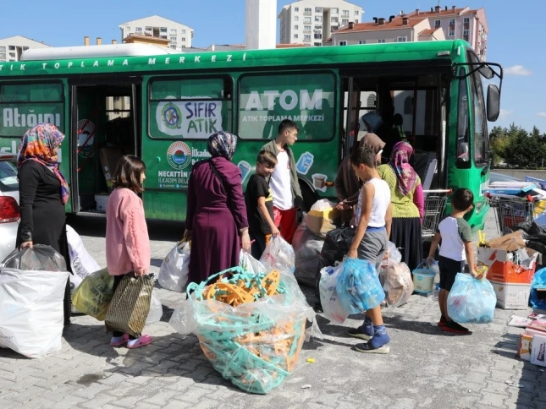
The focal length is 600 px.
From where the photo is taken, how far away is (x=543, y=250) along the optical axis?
688 cm

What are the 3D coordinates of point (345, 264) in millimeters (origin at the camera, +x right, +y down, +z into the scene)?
(579, 474, 4748)

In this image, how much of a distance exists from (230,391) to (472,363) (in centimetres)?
194

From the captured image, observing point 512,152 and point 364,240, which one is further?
point 512,152

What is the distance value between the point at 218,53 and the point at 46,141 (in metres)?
4.72

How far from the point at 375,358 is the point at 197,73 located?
601cm

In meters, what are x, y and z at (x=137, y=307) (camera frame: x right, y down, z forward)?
(-1.06, 0.80, 4.70)

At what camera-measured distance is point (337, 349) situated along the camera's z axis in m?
4.94

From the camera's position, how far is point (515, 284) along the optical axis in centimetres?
614

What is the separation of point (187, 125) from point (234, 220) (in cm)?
471

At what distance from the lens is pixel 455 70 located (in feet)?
25.5

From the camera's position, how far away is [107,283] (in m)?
4.95

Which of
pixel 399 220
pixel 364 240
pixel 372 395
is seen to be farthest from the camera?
pixel 399 220

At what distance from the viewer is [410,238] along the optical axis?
21.2 ft

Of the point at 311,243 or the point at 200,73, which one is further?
the point at 200,73

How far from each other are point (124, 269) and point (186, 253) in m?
0.93

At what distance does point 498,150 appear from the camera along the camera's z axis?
180ft

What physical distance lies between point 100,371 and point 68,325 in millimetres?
1153

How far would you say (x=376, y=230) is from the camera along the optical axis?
4947mm

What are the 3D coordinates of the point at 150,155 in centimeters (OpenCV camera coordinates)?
(-199, -79, 975)

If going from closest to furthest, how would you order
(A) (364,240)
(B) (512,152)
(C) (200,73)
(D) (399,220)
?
(A) (364,240), (D) (399,220), (C) (200,73), (B) (512,152)

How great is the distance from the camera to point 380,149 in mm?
6025

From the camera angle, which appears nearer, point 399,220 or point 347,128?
point 399,220
